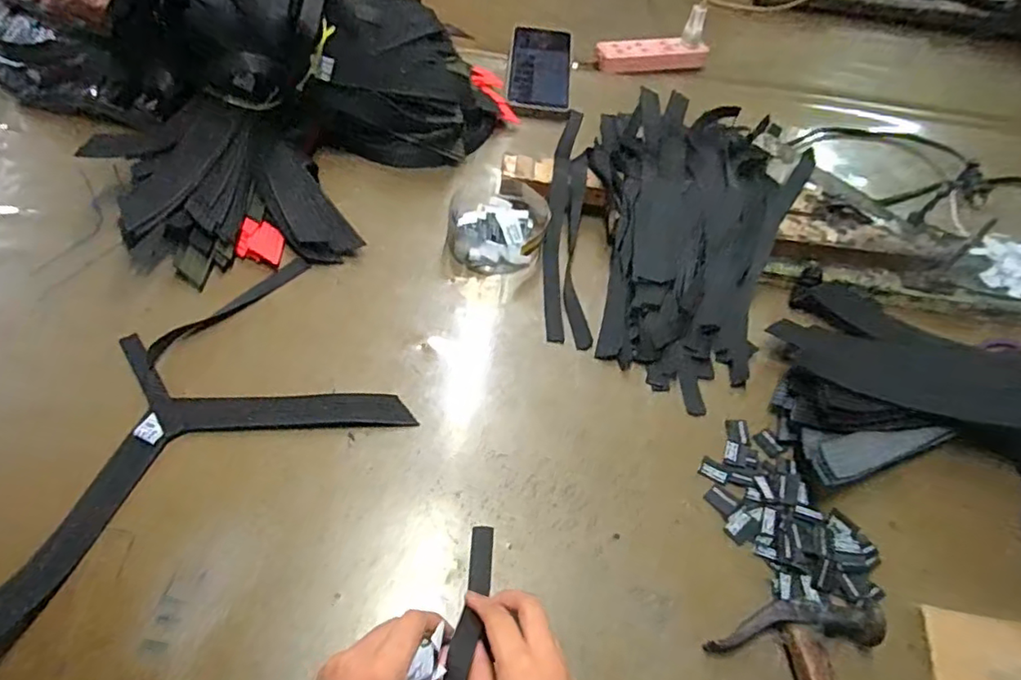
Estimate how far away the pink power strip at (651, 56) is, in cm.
76.3
